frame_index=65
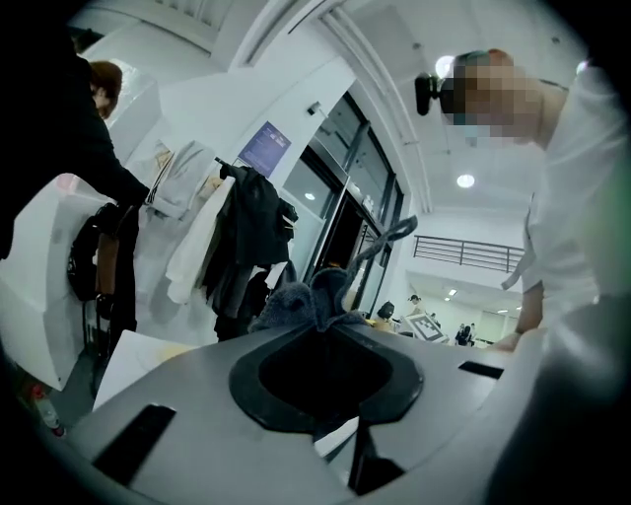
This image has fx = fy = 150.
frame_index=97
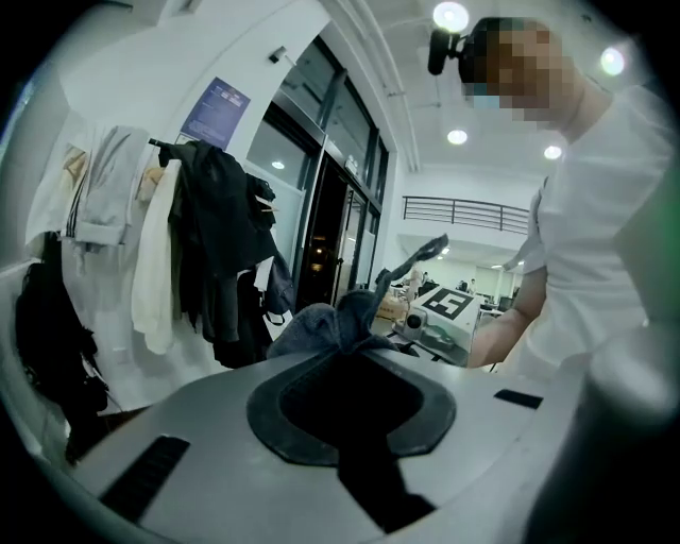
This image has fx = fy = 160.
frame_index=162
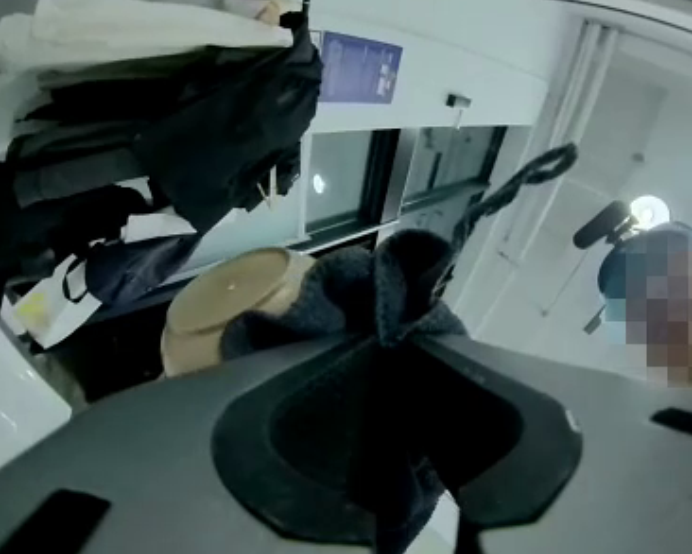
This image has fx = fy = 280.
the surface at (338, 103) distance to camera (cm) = 110
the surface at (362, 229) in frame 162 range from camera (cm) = 229
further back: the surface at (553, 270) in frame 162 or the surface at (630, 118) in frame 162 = surface at (553, 270) in frame 162
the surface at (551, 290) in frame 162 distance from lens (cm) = 363
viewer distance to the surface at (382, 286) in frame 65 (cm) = 378
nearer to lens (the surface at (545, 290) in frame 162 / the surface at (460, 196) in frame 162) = surface at (460, 196) in frame 162
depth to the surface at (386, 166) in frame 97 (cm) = 405
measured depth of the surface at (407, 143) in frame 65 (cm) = 291
